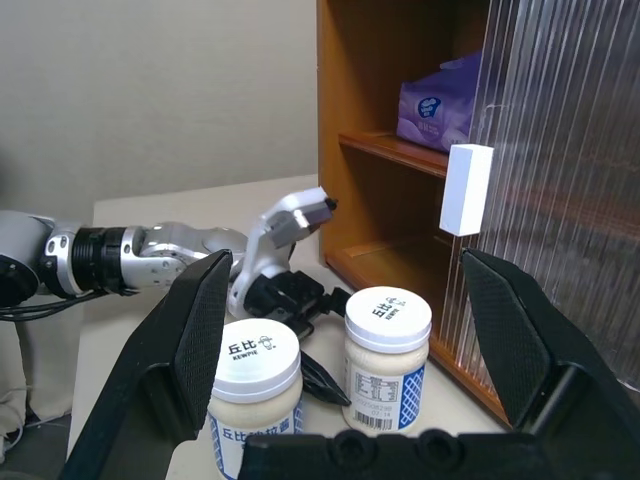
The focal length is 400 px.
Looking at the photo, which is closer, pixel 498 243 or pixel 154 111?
pixel 498 243

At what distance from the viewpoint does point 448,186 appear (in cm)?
23.2

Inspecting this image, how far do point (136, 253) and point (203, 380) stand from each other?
26.6 centimetres

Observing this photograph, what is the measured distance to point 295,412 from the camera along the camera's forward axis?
20.7 centimetres

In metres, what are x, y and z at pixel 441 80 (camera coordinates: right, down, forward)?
(0.101, -0.127, 0.314)

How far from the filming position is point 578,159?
0.184 meters

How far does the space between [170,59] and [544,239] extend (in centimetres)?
83.2

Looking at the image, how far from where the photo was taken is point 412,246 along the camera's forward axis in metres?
0.450

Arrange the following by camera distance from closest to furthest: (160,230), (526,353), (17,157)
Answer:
(526,353) < (160,230) < (17,157)

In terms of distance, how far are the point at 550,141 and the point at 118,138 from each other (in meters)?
0.864

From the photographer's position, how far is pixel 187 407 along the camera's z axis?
2.88 inches

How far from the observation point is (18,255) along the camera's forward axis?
0.282 m

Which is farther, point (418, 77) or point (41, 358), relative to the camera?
point (41, 358)

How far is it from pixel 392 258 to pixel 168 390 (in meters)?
0.372

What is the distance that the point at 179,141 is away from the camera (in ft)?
2.897

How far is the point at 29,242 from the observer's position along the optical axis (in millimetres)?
294

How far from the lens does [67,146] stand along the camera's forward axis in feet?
2.709

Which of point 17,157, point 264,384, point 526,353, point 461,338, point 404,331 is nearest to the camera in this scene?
point 526,353

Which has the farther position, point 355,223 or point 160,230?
point 355,223

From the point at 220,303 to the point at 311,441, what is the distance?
0.150 feet

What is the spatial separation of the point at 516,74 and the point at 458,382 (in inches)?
8.20

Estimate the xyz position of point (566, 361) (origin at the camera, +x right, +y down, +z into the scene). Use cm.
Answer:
(4.3, 2.1, 6.7)

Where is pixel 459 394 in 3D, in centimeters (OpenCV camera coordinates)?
(10.2, 11.0, 27.8)
